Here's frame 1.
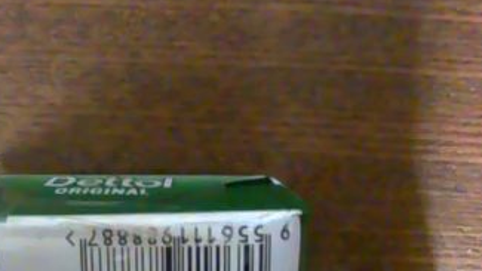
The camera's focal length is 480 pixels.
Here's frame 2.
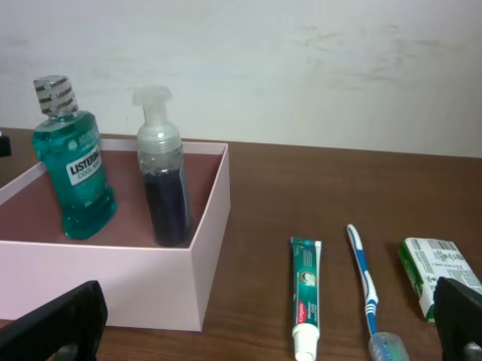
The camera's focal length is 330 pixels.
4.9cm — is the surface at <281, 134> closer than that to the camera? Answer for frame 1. no
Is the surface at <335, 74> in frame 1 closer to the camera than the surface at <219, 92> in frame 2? yes
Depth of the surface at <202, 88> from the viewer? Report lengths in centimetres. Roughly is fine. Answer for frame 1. approximately 9cm
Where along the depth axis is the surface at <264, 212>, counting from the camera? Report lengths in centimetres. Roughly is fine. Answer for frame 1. approximately 7cm
